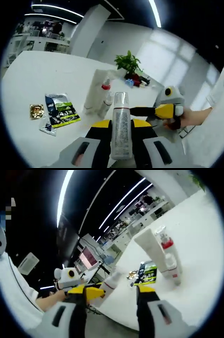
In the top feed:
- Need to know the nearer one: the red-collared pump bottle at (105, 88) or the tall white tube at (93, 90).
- Of the two, the red-collared pump bottle at (105, 88) and the tall white tube at (93, 90), the one nearest the camera is the tall white tube.
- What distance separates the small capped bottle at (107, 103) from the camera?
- Looking through the camera, the small capped bottle at (107, 103) is about 274 millimeters away.
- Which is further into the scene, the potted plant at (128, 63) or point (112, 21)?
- Of the potted plant at (128, 63) and point (112, 21), the more remote from the camera is point (112, 21).
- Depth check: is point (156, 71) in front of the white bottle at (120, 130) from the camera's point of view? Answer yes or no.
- No
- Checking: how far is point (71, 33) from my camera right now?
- In camera coordinates, point (71, 33) has a depth of 4261 millimeters.
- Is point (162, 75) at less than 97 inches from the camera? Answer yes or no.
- Yes
